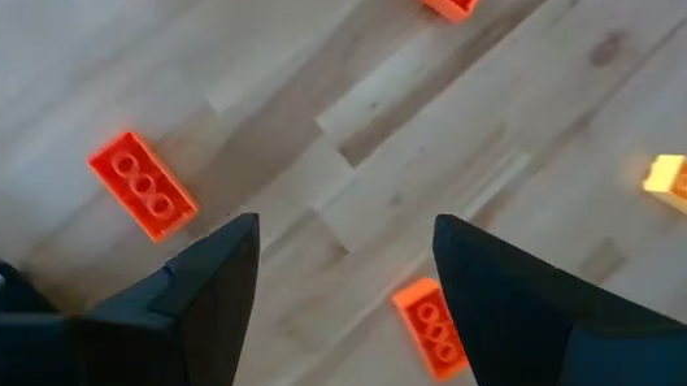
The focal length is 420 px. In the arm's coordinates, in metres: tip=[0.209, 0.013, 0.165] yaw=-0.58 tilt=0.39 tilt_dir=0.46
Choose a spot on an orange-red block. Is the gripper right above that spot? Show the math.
Orange-red block: at (418, 300)
Where the gripper would land: (278, 186)
Offset right in the picture ≈ 0.095 m
Offset up in the picture ≈ -0.080 m
Picture right, in the arm's axes = (cos(yaw), sin(yaw)) = (cos(-0.58), sin(-0.58)) = (0.836, -0.548)
Picture up, in the arm's axes = (-sin(yaw), cos(yaw)) = (0.548, 0.836)
Move = offset right · picture right + offset up · picture up = 0.095 · (0.836, -0.548) + (-0.080) · (0.548, 0.836) = (0.036, -0.119) m
New position = tip + move = (0.209, 0.013) + (0.036, -0.119) = (0.245, -0.106) m
Distance to move = √(0.036² + (-0.119)²) = 0.124 m
Lined up (within 0.02 m)? 0.124 ≥ 0.02, so no
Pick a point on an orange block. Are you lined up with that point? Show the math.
Orange block: at (129, 169)
Where the gripper would land: (278, 186)
Offset right in the picture ≈ -0.092 m
Offset up in the picture ≈ 0.014 m
Picture right, in the arm's axes = (cos(yaw), sin(yaw)) = (cos(-0.58), sin(-0.58)) = (0.836, -0.548)
Picture up, in the arm's axes = (-sin(yaw), cos(yaw)) = (0.548, 0.836)
Move = offset right · picture right + offset up · picture up = -0.092 · (0.836, -0.548) + 0.014 · (0.548, 0.836) = (-0.069, 0.062) m
New position = tip + move = (0.209, 0.013) + (-0.069, 0.062) = (0.140, 0.075) m
Distance to move = √((-0.069)² + 0.062²) = 0.093 m
Lined up (within 0.02 m)? 0.093 ≥ 0.02, so no
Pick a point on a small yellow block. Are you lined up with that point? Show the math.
Small yellow block: at (681, 182)
Where the gripper would land: (278, 186)
Offset right in the picture ≈ 0.316 m
Offset up in the picture ≈ -0.002 m
Picture right, in the arm's axes = (cos(yaw), sin(yaw)) = (cos(-0.58), sin(-0.58)) = (0.836, -0.548)
Picture up, in the arm's axes = (-sin(yaw), cos(yaw)) = (0.548, 0.836)
Move = offset right · picture right + offset up · picture up = 0.316 · (0.836, -0.548) + (-0.002) · (0.548, 0.836) = (0.263, -0.175) m
New position = tip + move = (0.209, 0.013) + (0.263, -0.175) = (0.472, -0.162) m
Distance to move = √(0.263² + (-0.175)²) = 0.316 m
Lined up (within 0.02 m)? 0.316 ≥ 0.02, so no
